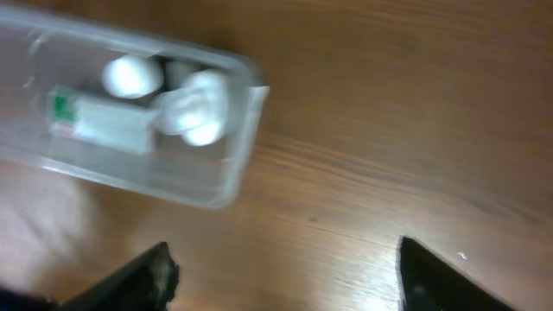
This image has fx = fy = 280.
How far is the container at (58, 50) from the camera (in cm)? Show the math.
Physical span ~ 20.2 cm
Opposite edges: (101, 182), (137, 33)
Span in pixels = sqrt((137 - 101)**2 + (182 - 33)**2) = 153 px
Distance = focal length * physical span / span in pixels = 280 * 20.2 / 153 = 37.0 cm
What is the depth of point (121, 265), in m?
0.406
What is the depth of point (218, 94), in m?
0.230
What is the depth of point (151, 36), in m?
0.326
